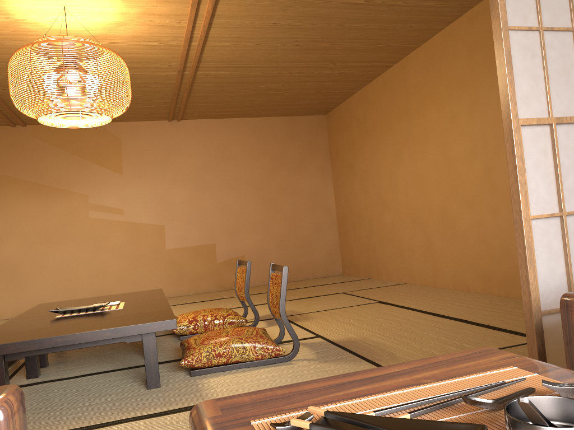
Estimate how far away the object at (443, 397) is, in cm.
62.9
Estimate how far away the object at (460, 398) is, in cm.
62.3
